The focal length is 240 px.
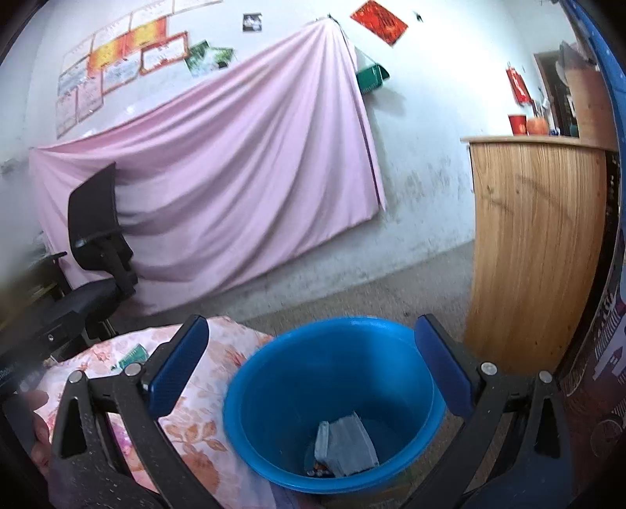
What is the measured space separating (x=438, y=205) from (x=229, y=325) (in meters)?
1.43

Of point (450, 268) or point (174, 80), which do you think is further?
point (450, 268)

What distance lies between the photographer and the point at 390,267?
138.3 centimetres

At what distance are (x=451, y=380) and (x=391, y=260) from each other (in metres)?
1.37

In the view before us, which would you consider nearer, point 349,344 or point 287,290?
point 349,344

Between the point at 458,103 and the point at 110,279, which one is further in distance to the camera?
the point at 458,103

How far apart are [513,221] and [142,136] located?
141.1 centimetres

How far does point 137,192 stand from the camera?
0.91m

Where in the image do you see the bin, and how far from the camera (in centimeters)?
(274, 396), 32.2 centimeters

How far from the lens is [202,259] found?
1.05 meters

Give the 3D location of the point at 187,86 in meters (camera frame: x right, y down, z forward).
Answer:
(-0.594, -0.792, 0.862)

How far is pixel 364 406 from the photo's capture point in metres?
0.40

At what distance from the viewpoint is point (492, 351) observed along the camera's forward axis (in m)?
0.56

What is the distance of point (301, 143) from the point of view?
101.3 cm

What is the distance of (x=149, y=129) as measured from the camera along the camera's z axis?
32.61 inches

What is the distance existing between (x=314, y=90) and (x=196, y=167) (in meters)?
0.65

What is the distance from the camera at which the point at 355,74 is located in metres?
0.96

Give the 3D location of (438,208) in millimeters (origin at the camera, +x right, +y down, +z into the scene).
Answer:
(827, -261, 1361)
